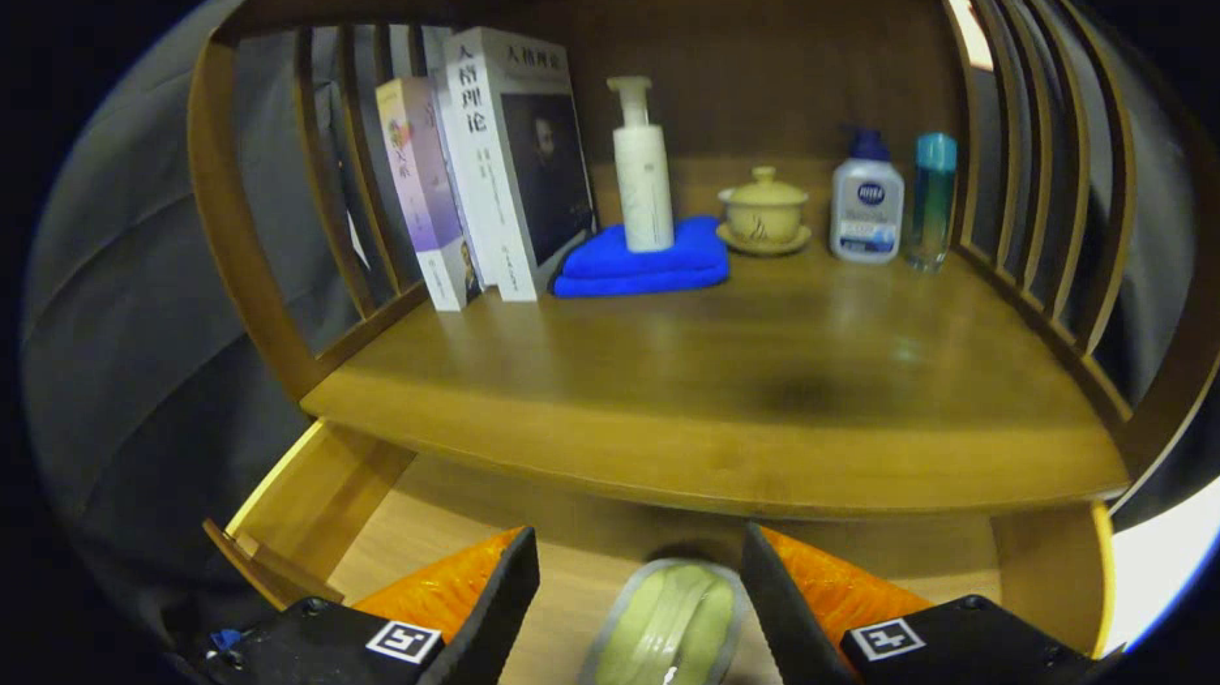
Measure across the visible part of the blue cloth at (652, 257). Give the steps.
True span ≈ 12.9 cm
Endpoints: (563, 267), (725, 249)
Apparent span = √((725 − 563)² + (267 − 249)²) = 163 px
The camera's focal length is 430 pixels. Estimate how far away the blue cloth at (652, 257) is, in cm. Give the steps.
Depth = focal length × true span ÷ apparent span = 430 × 12.9 ÷ 163 = 34.0 cm
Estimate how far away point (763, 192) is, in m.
0.326
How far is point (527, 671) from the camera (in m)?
0.188
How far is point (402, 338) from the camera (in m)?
0.310
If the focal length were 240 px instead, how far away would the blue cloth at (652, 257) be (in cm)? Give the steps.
Depth = focal length × true span ÷ apparent span = 240 × 12.9 ÷ 163 = 19.0 cm
